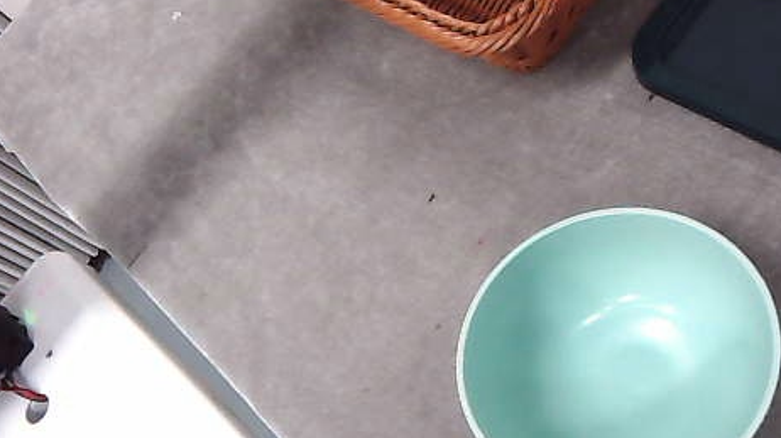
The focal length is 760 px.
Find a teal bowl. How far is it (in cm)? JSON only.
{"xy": [621, 340], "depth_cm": 33.9}
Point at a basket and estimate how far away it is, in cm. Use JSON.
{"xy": [511, 14], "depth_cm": 35.3}
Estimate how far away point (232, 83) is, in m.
0.521
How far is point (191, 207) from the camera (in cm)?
49.6
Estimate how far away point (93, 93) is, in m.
0.586
